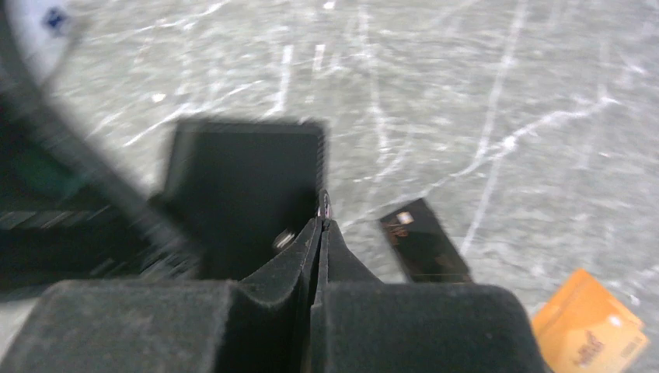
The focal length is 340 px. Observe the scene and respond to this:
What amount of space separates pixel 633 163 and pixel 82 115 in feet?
2.05

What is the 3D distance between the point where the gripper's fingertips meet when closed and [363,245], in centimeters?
18.9

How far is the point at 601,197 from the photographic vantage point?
1.143 ft

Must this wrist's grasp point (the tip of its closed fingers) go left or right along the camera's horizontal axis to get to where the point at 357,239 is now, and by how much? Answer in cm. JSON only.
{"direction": "right", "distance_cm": 2.7}

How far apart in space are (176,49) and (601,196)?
522mm

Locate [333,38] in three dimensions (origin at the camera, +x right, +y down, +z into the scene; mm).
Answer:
(-2, -189, 435)

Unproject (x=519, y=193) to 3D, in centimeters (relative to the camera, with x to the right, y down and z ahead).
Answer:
(19.2, 0.9, 35.1)

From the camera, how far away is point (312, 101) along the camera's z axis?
1.302ft

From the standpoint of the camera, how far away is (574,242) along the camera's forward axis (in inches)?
13.01

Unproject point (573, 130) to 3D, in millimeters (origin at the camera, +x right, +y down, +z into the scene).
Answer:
(271, -61, 380)

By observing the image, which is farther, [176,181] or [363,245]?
[363,245]

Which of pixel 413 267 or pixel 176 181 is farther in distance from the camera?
pixel 413 267

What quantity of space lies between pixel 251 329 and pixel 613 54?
0.56 meters

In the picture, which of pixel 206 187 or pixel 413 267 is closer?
pixel 206 187

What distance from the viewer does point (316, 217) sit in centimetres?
14.4

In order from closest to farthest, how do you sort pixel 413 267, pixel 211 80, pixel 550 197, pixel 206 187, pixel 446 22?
pixel 206 187
pixel 413 267
pixel 550 197
pixel 211 80
pixel 446 22

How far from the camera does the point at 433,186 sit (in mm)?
354

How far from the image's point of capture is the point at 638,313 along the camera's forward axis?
305mm

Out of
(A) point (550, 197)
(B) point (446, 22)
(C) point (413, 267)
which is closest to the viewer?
(C) point (413, 267)

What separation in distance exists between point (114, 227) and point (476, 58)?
0.43m

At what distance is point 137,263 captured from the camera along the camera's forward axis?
113 mm

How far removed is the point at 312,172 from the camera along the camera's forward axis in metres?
0.15

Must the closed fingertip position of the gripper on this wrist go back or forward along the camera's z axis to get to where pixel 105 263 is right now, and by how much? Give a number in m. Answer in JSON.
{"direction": "back", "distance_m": 0.041}

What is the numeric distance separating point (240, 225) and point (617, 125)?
44.6 centimetres

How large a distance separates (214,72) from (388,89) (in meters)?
0.21

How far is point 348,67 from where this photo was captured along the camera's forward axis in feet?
1.37

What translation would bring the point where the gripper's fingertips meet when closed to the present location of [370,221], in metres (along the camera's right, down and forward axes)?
(0.041, 0.018, 0.191)
